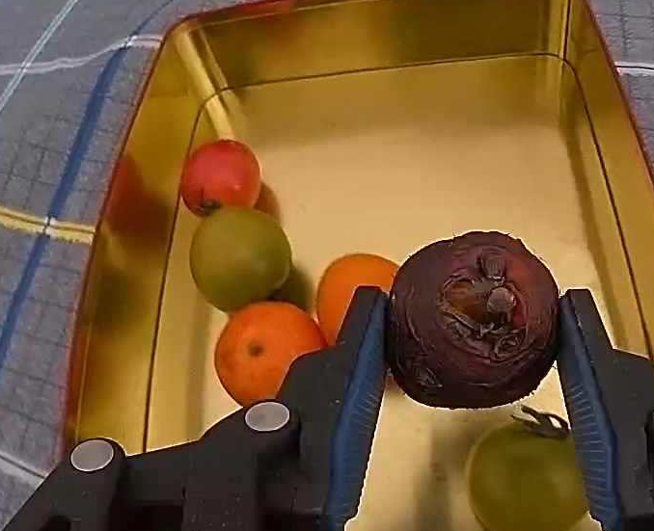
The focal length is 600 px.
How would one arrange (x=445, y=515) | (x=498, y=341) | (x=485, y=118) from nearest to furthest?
(x=498, y=341), (x=445, y=515), (x=485, y=118)

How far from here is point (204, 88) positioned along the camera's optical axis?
10.18 inches

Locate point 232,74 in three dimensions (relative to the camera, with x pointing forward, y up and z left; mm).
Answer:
(260, 85, 45)

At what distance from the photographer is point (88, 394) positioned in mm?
173

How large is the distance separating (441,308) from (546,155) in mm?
141

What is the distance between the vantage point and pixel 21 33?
1.183 feet

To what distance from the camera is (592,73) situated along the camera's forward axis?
0.193 metres

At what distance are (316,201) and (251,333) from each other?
7.2 centimetres

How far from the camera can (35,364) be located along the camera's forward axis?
0.754ft

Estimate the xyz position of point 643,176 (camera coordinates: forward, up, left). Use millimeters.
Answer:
(154, 24, -92)

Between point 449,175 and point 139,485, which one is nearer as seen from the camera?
point 139,485

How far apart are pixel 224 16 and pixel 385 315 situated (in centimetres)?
17.4

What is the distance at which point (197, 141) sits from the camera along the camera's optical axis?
0.256 m

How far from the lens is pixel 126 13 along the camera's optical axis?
1.096ft

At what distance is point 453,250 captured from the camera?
0.356 ft

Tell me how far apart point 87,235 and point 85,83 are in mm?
87

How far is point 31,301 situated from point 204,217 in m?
0.109

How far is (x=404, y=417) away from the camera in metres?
0.187

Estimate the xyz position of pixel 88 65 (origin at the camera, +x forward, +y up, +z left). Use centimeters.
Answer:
(29.8, 10.2, 13.7)

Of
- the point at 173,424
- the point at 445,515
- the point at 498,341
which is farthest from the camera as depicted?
the point at 173,424

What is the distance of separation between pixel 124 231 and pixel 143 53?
13.1 cm

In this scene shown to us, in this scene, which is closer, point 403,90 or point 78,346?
point 78,346

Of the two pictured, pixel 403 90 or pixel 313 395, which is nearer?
pixel 313 395
